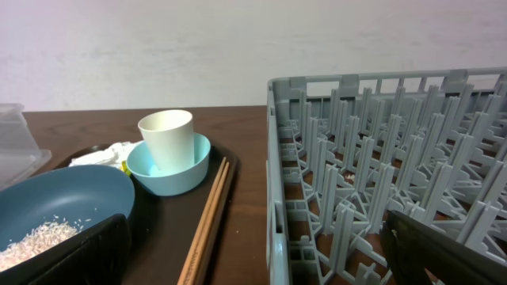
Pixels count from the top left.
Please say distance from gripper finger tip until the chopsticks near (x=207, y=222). 23.0 cm away.
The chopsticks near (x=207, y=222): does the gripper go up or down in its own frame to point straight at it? It's down.
